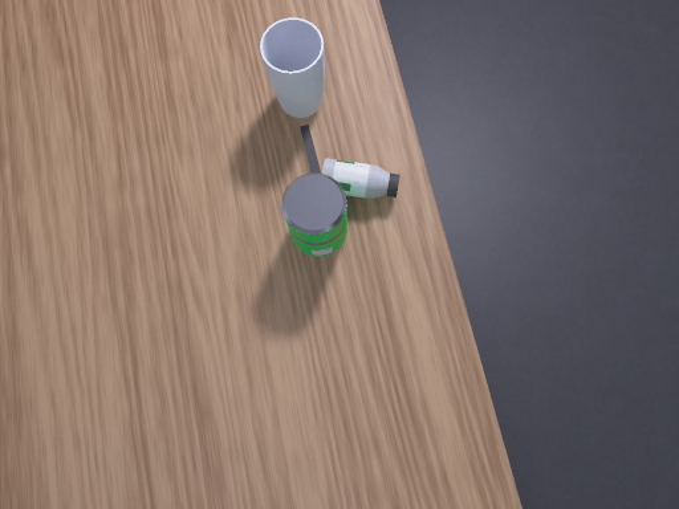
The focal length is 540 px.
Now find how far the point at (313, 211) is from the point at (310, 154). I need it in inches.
6.1

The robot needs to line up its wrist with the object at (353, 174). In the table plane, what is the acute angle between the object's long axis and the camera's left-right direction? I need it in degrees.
10

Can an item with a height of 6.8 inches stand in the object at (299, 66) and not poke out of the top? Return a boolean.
false

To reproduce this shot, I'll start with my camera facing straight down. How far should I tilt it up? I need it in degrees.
14

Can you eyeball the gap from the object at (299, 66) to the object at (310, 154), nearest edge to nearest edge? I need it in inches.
0.6

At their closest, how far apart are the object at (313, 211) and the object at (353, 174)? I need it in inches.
0.4

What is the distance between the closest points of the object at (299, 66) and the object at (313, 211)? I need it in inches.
4.8

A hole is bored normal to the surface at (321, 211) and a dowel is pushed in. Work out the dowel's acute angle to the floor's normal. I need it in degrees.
0

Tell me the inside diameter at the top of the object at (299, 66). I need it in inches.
2.8

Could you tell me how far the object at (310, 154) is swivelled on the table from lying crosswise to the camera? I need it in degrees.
76

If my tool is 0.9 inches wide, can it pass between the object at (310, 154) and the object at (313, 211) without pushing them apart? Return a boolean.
true

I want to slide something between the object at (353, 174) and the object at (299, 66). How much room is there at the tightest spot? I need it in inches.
3.0

